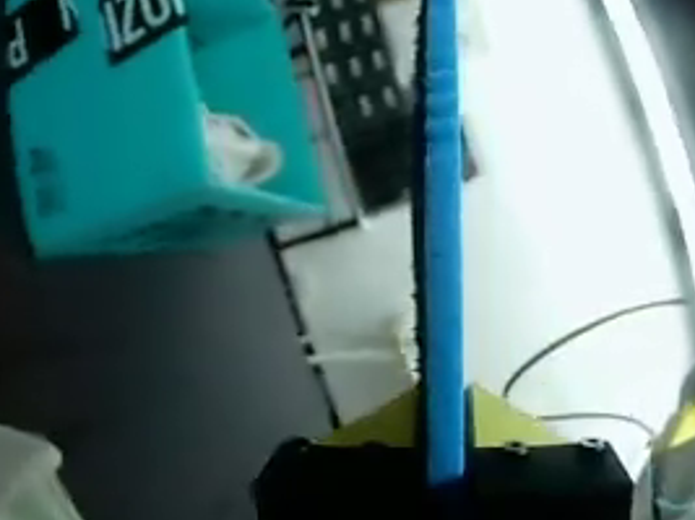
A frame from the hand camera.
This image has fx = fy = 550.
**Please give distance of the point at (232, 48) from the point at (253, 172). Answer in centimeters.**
24.2 cm.

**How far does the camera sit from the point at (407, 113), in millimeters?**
2807 mm.

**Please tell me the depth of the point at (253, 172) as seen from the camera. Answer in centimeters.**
59.8 cm.

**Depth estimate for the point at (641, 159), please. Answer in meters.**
3.009 m.

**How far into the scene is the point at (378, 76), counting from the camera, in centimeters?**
281.9 cm.

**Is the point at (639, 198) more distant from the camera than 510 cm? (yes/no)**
No.

